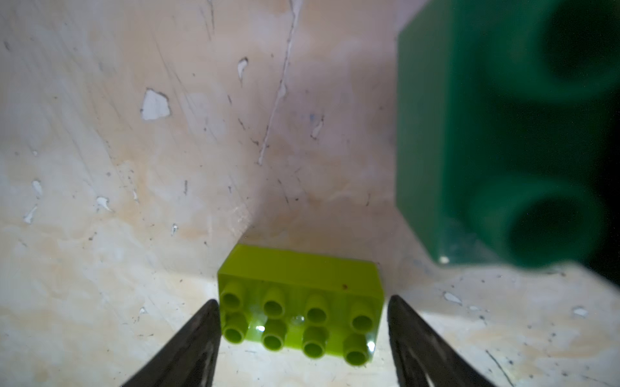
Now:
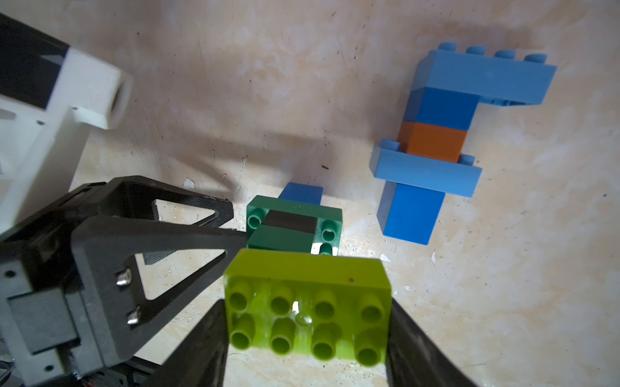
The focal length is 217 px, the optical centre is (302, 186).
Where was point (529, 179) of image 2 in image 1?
out of view
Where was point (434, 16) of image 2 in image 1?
out of view
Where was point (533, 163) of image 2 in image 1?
out of view
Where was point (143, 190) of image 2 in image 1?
moved
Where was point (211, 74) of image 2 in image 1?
out of view
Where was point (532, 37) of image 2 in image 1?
out of view
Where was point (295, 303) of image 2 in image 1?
moved
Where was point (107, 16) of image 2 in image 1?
out of view
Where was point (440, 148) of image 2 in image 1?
out of view
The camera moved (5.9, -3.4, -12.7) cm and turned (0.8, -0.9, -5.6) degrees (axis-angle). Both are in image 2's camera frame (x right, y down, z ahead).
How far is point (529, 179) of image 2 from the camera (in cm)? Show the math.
In image 1: out of view, so can't triangulate
Estimated depth ≈ 16.3 cm
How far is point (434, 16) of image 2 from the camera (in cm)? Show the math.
In image 1: out of view, so can't triangulate
Estimated depth ≈ 14.8 cm
